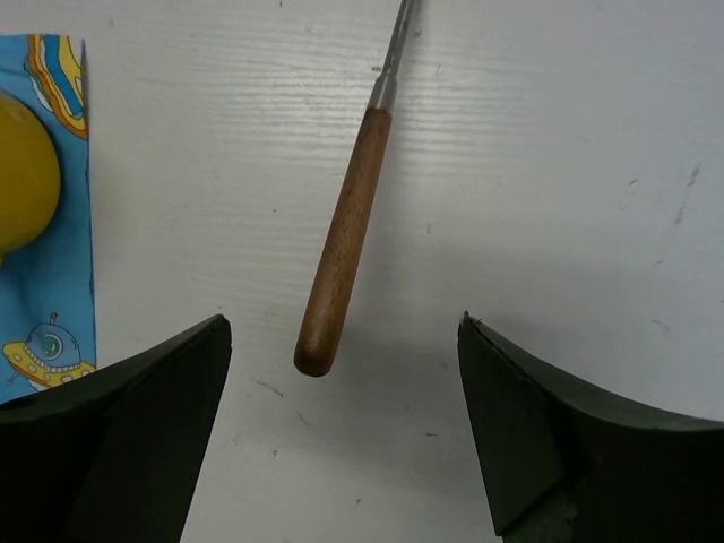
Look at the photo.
Report the point-to-point distance between the surface at (284, 129) and the surface at (623, 235). (Unit: metres) A rough figure will do. Tell me briefly.
Best guess: 0.16 m.

i need the depth for the surface at (343, 513)
(Unit: metres) A rough figure will do. Tell me briefly.
Roughly 0.24 m.

What is the depth value of the surface at (83, 273) in metres? A rough figure will do. Tell me briefly.
About 0.23 m.

Is the surface at (623, 235) more in the foreground than the surface at (445, 503)? Write 1 for yes and 0 for no.
1

I'm wondering how far the surface at (83, 273) is from the surface at (34, 87). (Unit: metres) A rough figure will do. Answer in a sentence.
My estimate is 0.09 m.

